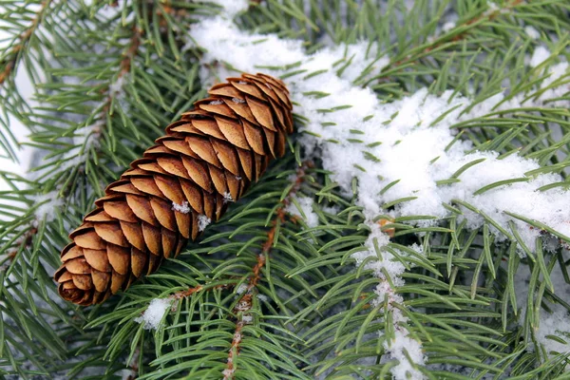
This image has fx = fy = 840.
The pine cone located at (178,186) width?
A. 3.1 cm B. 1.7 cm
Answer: A.
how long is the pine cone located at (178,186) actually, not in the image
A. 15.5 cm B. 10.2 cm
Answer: B.
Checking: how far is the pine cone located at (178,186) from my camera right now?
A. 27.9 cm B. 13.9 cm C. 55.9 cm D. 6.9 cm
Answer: A.
